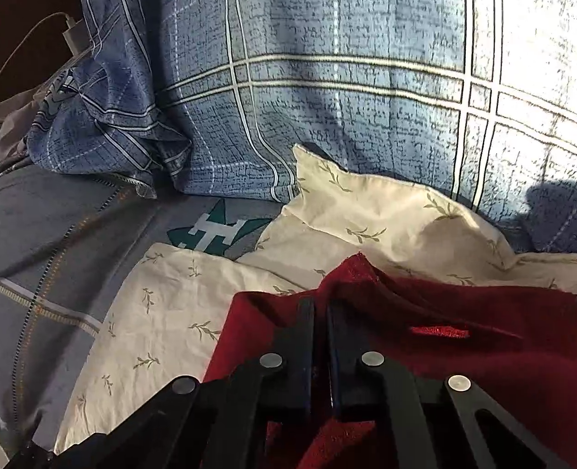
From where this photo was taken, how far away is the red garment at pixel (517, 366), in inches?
Estimated at 3.3 in.
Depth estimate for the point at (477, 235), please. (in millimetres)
Roughly 146 mm from the viewpoint.
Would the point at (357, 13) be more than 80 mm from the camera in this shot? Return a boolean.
True
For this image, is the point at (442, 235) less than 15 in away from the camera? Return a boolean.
True
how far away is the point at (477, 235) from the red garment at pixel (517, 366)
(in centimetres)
Around 8.7 cm, point to point.
